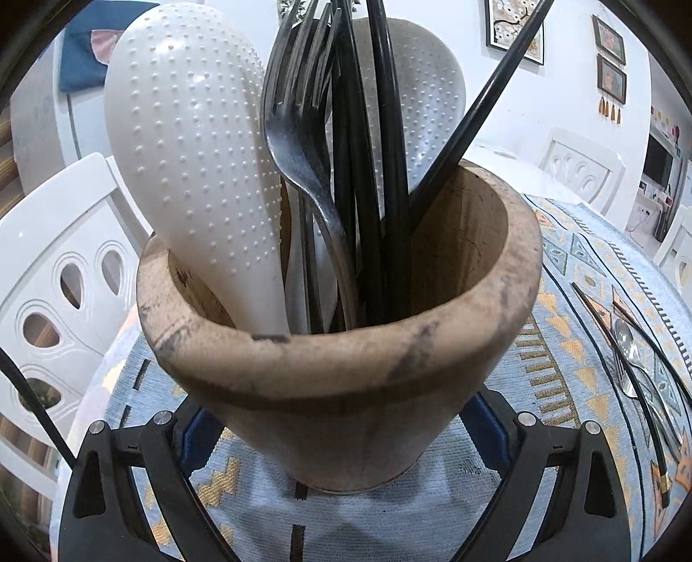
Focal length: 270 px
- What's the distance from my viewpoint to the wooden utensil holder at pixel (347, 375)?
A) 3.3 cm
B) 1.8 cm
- A)
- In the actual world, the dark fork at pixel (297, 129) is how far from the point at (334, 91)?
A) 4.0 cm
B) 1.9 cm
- B)
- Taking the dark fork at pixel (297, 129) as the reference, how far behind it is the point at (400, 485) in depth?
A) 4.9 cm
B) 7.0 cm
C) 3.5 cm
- C)
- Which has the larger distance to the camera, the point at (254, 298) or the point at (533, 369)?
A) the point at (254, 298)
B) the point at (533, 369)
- B)
